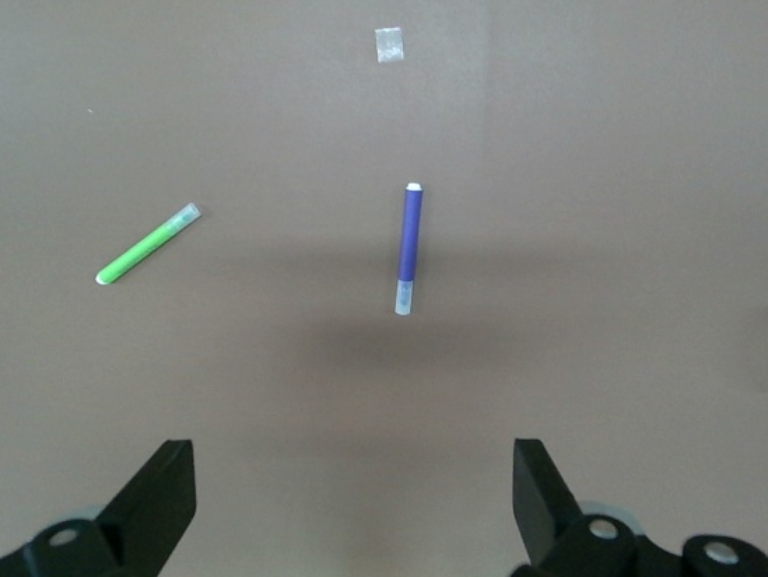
Input: If the green pen at pixel [190, 213] stays put and the purple pen at pixel [414, 191] is nudged so they touch, which way is the purple pen at pixel [414, 191] nudged, left or right, as the camera sees it?
Output: Left.
Input: Sliding the camera sideways to centre the green pen at pixel [190, 213], which way should it move, left or right?
Output: Left.
